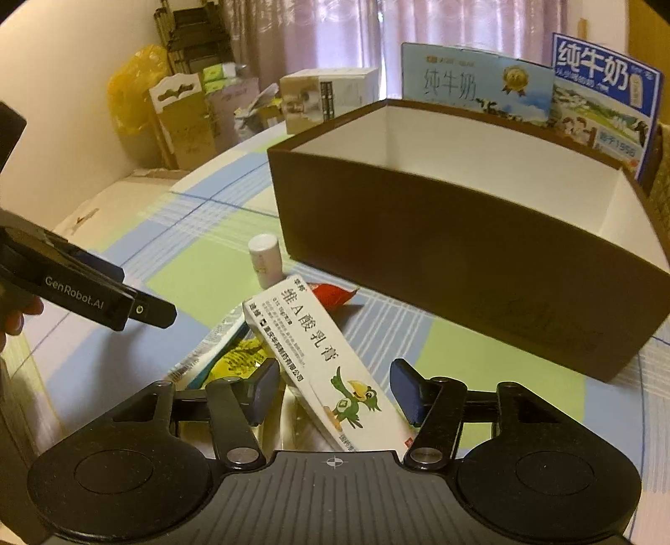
How much further from the lens than the point at (x=399, y=435) is the point at (x=161, y=66) (mm)?
950 mm
Depth to the point at (x=210, y=36), please. Report lengths in mm.
1359 mm
Of the point at (x=460, y=350) and the point at (x=373, y=420), which one is farther from the camera?
the point at (x=460, y=350)
Please determine whether the point at (x=302, y=48) is closer to the camera than the point at (x=561, y=105). True or false?
false
Between the point at (x=460, y=350) and the point at (x=161, y=66), how far is it (mm)?
1770 mm
Quick check: how far is the point at (x=399, y=435) from the point at (x=210, y=36) (mm)?
2203 mm
